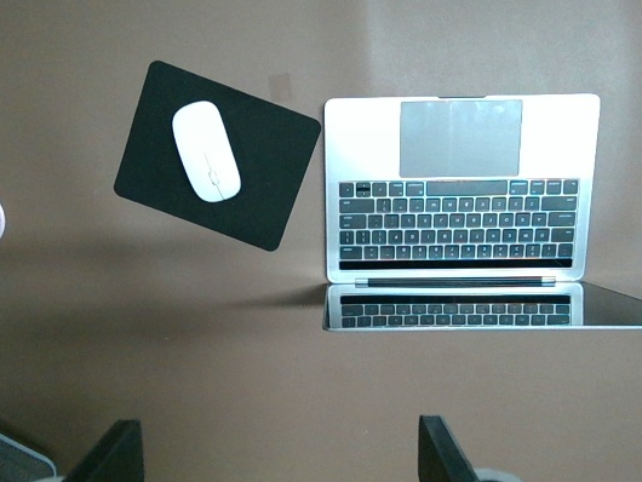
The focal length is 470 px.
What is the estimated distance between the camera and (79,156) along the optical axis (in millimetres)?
543

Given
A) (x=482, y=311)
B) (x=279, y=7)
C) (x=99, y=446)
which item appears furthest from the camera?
(x=279, y=7)

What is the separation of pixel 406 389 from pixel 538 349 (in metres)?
0.167

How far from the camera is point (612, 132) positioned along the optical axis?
52.6 centimetres

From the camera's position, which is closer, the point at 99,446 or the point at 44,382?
the point at 99,446

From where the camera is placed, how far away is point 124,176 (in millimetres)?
545

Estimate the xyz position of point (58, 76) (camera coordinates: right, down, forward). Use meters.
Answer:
(-0.299, -0.187, 0.528)

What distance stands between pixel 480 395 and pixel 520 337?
8.8 centimetres

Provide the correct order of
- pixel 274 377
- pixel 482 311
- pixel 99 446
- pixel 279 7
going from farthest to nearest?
pixel 274 377 → pixel 279 7 → pixel 482 311 → pixel 99 446

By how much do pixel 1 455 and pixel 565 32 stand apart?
2.739ft

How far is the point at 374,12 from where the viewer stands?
1.675 ft

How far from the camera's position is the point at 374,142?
528 mm

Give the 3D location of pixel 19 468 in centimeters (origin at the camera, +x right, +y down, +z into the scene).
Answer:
(-38.3, 28.9, 57.9)

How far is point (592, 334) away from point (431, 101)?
34.1 centimetres

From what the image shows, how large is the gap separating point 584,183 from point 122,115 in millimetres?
529

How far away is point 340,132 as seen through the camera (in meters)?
0.527

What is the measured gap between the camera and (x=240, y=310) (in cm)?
57.0

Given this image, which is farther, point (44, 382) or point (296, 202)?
point (44, 382)

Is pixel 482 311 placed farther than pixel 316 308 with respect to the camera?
No

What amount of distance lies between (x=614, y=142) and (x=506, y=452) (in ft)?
1.300

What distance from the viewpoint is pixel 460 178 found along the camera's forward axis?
0.533m

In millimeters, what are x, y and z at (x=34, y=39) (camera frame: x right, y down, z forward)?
(-322, -227, 522)

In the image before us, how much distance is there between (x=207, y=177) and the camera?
52.2cm
